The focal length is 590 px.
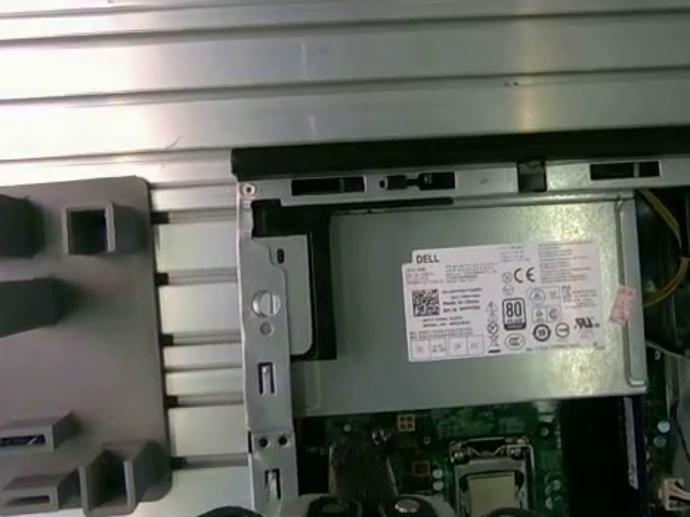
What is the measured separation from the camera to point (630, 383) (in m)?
0.23

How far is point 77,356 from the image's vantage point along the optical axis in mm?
366

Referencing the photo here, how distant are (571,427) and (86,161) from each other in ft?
1.16

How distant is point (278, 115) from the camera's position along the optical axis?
379 millimetres

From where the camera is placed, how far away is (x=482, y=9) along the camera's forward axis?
387 mm

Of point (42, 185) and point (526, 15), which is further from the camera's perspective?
point (526, 15)

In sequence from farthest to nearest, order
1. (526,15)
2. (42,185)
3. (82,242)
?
(526,15)
(42,185)
(82,242)

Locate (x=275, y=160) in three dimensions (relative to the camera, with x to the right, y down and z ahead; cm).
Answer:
(-2.5, -3.6, 21.1)

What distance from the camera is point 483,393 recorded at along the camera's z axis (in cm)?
22.9

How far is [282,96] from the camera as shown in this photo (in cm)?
37.9

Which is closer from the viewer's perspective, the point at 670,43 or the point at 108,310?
the point at 108,310

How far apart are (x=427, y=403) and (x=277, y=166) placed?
0.11 metres

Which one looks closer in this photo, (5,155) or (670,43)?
(5,155)

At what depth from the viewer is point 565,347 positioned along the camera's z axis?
231 mm

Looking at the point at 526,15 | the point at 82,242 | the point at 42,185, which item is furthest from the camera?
the point at 526,15

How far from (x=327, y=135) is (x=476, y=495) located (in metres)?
0.24

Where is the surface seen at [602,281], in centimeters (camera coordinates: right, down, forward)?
(10.0, 0.9, 23.1)

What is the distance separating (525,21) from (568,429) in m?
0.27

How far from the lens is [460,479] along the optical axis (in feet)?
1.21

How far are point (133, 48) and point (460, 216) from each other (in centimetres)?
26.3

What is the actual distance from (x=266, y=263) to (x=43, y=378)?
236mm

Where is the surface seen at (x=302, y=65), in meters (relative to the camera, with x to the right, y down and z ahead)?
(-0.028, -0.127, 0.380)

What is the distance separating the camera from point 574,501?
0.37 metres
